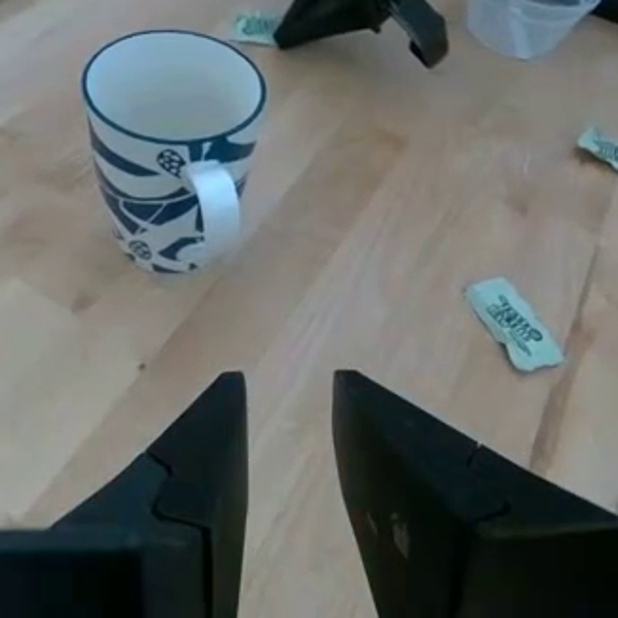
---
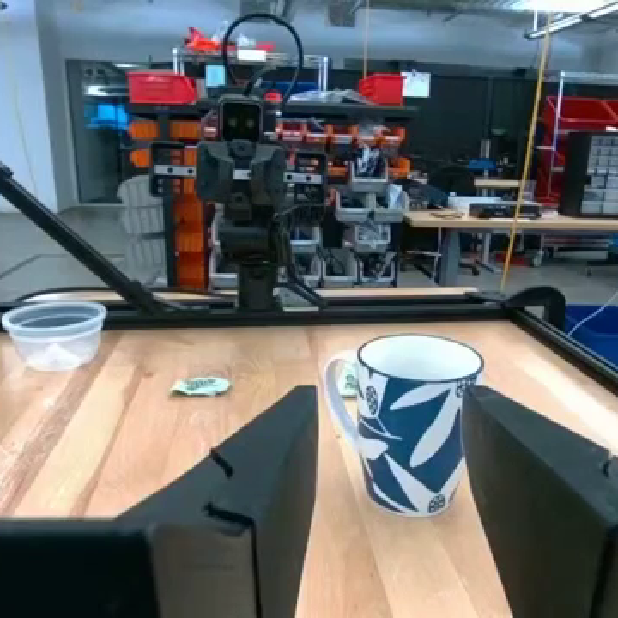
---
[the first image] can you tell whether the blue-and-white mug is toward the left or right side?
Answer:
left
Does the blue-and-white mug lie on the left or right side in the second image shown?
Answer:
right
